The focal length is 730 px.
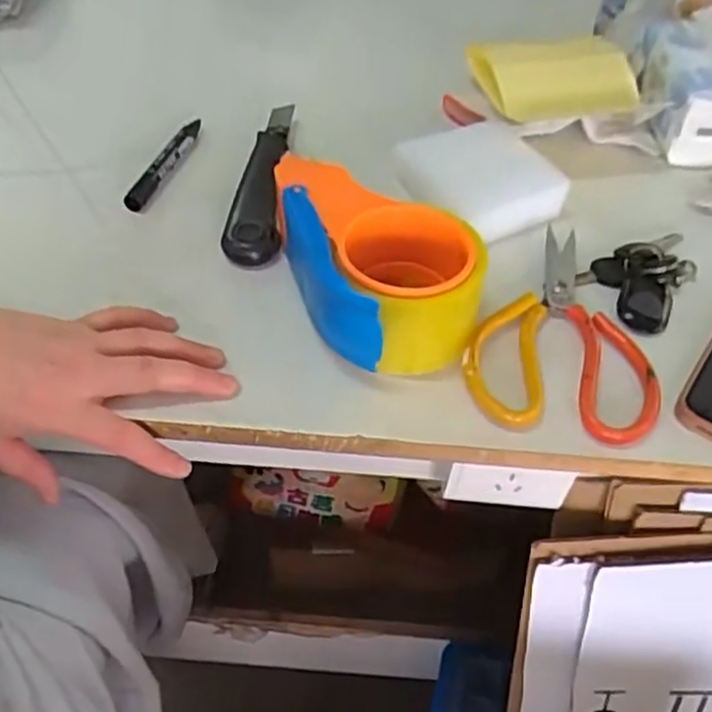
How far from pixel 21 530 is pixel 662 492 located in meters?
0.447

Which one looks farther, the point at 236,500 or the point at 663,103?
the point at 236,500

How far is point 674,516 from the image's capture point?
50.9 centimetres

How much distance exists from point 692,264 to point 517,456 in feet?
0.700

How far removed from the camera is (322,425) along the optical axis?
40.0cm

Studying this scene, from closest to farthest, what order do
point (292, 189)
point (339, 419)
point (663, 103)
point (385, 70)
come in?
point (339, 419)
point (292, 189)
point (663, 103)
point (385, 70)

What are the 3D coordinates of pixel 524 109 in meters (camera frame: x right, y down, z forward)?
(0.140, -0.204, 0.606)

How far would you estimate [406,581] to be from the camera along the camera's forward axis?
1.024 m

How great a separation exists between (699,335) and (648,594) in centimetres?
19.3

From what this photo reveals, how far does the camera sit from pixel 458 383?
1.376ft

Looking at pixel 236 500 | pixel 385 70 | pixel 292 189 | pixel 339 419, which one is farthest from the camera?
pixel 236 500

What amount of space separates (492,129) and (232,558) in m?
0.715

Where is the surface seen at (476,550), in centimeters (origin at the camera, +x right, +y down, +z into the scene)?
(16.5, 26.5, 98.1)

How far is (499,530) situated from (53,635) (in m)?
0.629

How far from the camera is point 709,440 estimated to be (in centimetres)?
40.1

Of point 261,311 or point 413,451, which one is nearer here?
point 413,451

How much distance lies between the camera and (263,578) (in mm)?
1038

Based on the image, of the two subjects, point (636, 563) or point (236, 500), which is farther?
point (236, 500)

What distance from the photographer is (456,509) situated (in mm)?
972

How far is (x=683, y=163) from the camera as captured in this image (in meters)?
0.590

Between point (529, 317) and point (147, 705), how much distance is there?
0.412 m

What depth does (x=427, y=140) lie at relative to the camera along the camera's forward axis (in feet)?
1.793

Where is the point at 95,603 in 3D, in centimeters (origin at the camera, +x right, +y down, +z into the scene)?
(-17.4, 16.6, 49.0)
